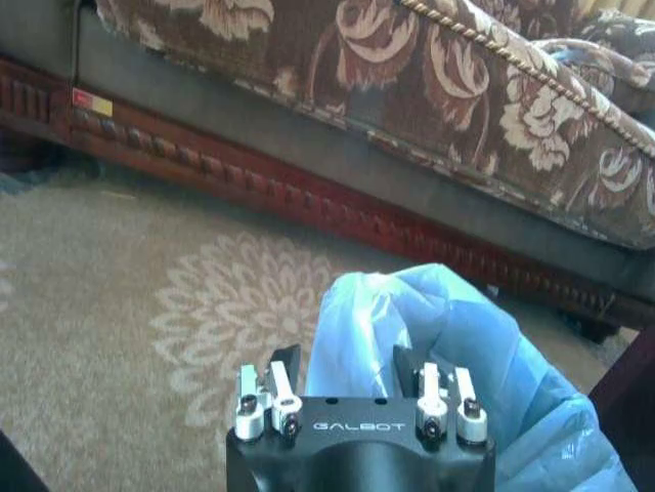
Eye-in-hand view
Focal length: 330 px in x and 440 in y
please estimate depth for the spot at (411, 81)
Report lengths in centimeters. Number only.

54.8

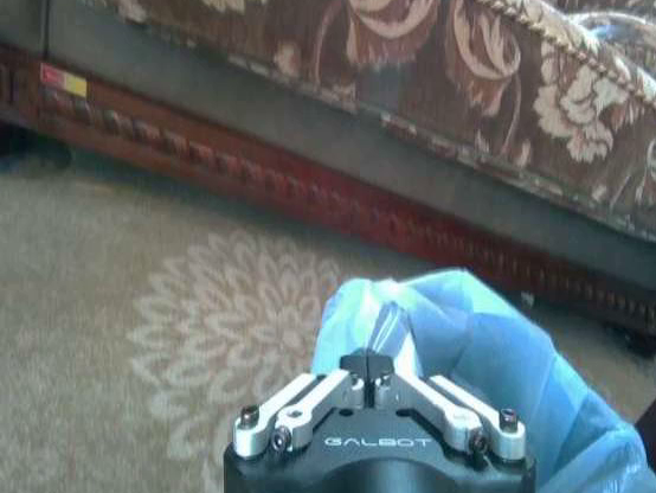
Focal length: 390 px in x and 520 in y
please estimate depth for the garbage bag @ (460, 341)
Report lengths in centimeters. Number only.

30.1

